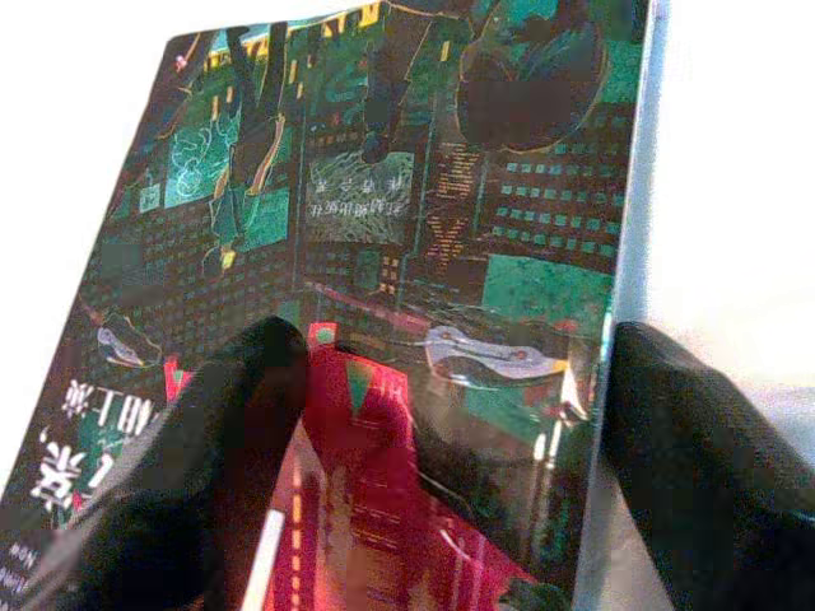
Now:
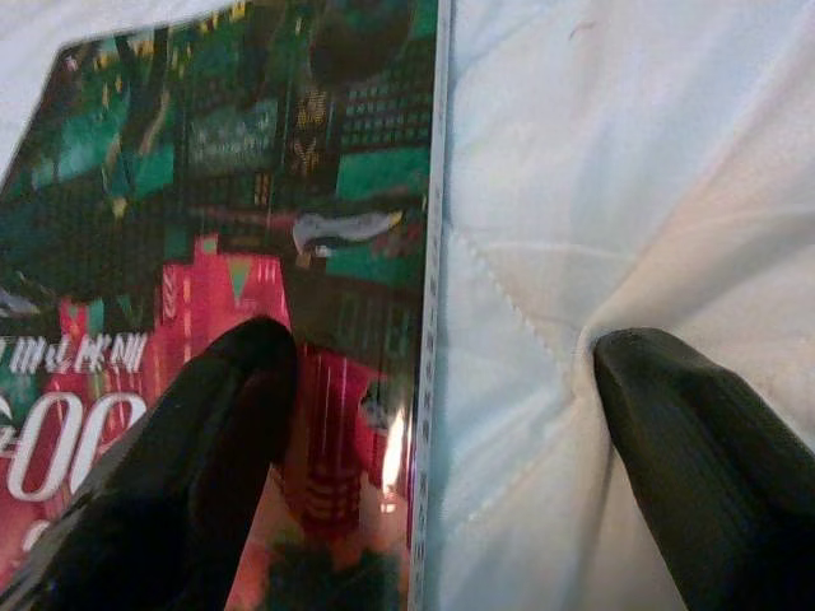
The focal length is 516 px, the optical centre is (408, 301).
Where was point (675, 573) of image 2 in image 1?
on the gripper
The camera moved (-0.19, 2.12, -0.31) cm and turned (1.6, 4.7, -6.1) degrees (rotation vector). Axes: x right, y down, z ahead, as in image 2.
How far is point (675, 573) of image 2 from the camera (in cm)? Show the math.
Same point in image 1: it moves with the camera, so can't triangulate
Depth by eye ≈ 7.4 cm
